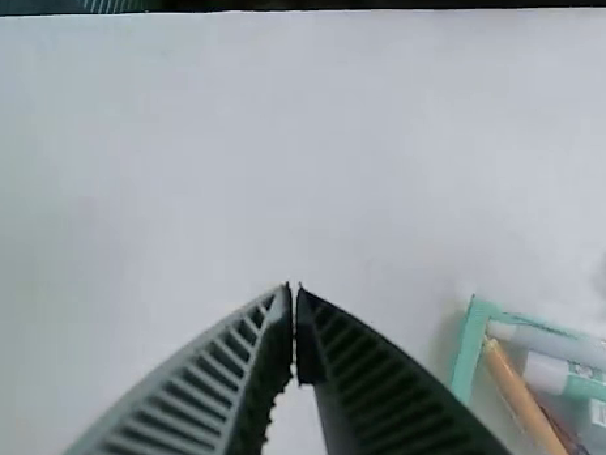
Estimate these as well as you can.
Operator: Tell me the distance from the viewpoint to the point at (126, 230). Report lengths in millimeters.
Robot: Roughly 379 millimeters
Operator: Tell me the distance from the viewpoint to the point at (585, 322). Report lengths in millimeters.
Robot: Roughly 329 millimeters
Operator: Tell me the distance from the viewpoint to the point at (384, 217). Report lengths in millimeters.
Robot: Roughly 363 millimeters
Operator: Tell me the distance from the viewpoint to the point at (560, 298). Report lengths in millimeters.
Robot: Roughly 335 millimeters
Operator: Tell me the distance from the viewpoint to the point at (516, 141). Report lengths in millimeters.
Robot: Roughly 372 millimeters
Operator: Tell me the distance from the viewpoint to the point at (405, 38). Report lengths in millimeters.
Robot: Roughly 407 millimeters
